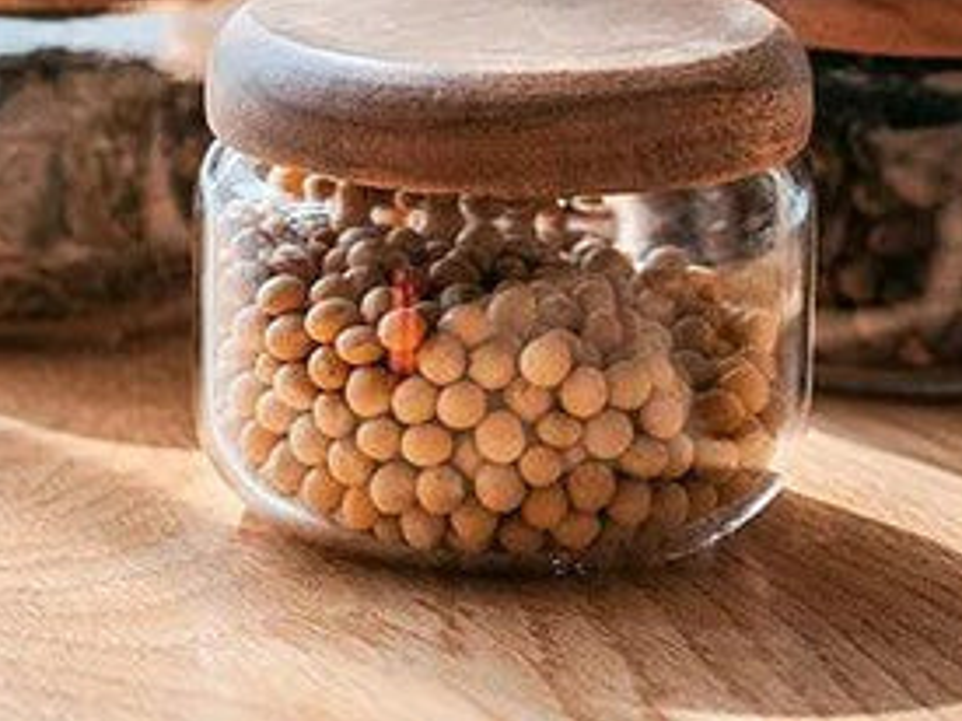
- Euclidean the acacia wood lid near (508,82)–the glass spice jar near (501,264): 2.8 centimeters.
- depth at the acacia wood lid near (508,82): 80.2 centimeters.
- the spot at pixel (743,453) to the spot at pixel (309,85) dist: 8.4 centimeters.
- the spot at pixel (508,134)-to-spot at pixel (855,376) depth gap: 12.5 centimeters.
- straight-line distance the spot at pixel (508,134) to the spot at pixel (855,376): 13.6 centimeters.
